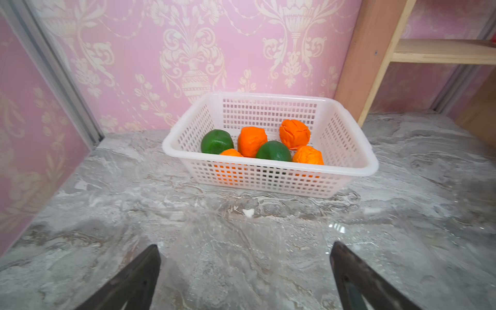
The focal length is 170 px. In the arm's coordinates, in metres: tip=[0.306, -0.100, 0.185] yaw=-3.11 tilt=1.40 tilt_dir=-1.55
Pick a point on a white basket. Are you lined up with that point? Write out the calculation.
White basket: at (268, 181)
Going straight down, the gripper lands: below the image
Gap right in the image ≈ 0.044 m
Gap up in the image ≈ 0.179 m
Image right, in the arm's axes = (cos(yaw), sin(yaw)) = (cos(-3.11), sin(-3.11)) = (-1.000, -0.032)
Image up, in the arm's axes = (-sin(yaw), cos(yaw)) = (0.032, -1.000)
Move = gap right × image right + gap up × image up = 0.044 × (-1.000, -0.032) + 0.179 × (0.032, -1.000) = (-0.038, -0.180) m
Target = tip + move = (0.306, -0.100) + (-0.038, -0.180) = (0.268, -0.280) m
Length of the move = √((-0.038)² + (-0.180)²) = 0.184 m
Lined up (within 0.02 m)? 0.184 ≥ 0.02, so no
